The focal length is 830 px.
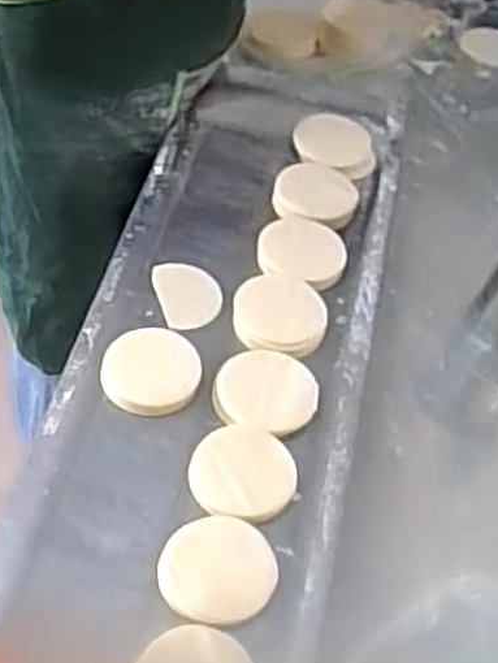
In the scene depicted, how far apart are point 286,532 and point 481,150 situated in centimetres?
64.1

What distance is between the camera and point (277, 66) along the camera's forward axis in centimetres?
118.1

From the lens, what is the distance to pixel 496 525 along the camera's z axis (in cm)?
74.2

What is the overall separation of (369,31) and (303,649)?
864 millimetres

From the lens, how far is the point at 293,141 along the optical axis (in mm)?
1013

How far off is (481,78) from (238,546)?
0.831 metres

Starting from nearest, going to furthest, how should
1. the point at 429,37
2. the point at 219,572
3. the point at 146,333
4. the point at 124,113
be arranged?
the point at 219,572
the point at 146,333
the point at 124,113
the point at 429,37

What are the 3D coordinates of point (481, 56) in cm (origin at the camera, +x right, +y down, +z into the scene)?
(31.2, -37.3, 124.6)

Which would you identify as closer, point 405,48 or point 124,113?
point 124,113

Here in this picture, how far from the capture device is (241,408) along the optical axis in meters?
0.734

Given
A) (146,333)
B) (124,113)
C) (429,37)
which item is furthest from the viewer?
(429,37)

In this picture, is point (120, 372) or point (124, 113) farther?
point (124, 113)

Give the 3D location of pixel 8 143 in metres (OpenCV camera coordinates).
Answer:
(-0.295, -0.227, 1.007)

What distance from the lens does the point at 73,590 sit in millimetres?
624

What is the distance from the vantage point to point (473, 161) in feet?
3.637

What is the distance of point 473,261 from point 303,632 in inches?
20.81

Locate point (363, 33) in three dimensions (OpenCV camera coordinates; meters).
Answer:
(0.146, -0.394, 1.189)

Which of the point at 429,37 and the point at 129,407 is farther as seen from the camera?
the point at 429,37

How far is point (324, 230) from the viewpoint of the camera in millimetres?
913

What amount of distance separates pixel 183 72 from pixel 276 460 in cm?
49.3

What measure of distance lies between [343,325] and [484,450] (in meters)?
0.177

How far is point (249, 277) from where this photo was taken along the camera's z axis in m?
0.848

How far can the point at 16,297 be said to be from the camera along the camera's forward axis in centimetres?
120.1
